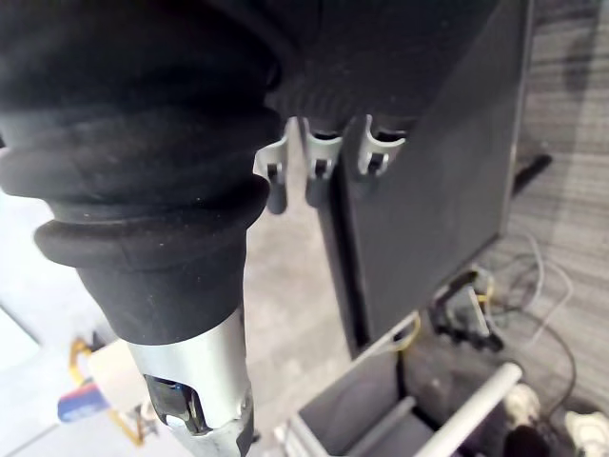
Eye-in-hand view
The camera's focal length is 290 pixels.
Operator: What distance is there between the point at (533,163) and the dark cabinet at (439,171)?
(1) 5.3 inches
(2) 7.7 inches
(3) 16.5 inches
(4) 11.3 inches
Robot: 3
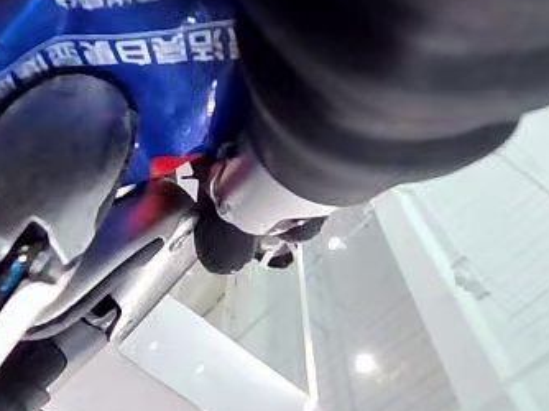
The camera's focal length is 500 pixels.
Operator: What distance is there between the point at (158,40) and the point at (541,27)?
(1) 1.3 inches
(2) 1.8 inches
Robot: 2
